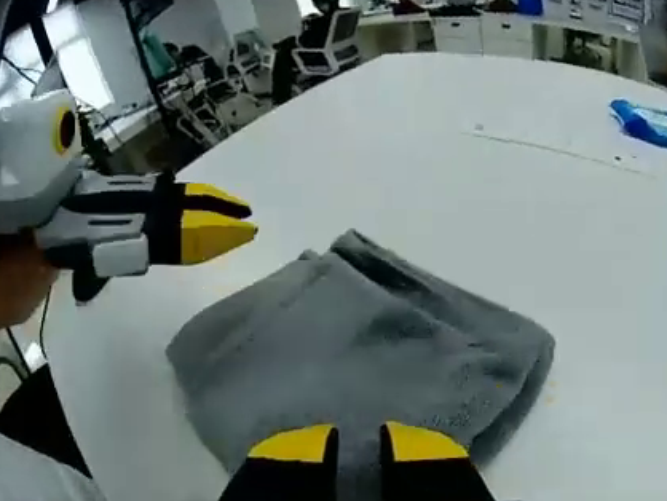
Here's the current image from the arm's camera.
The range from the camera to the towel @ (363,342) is 205 mm.
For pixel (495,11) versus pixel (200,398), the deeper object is pixel (495,11).
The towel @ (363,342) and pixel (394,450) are 123 mm apart.
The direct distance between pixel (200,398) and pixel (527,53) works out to 2793 mm.
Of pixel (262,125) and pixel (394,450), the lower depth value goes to pixel (394,450).
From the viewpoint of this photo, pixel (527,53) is 1907 mm away.
